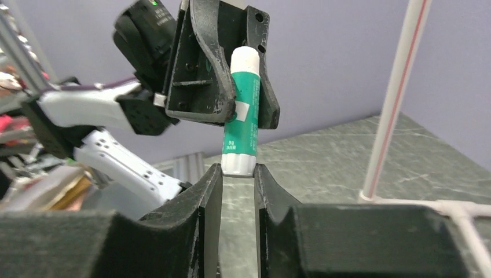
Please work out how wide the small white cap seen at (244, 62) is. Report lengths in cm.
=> Looks like 1.7 cm.
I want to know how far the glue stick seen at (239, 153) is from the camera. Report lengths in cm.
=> The glue stick seen at (239, 153) sits about 13.3 cm away.
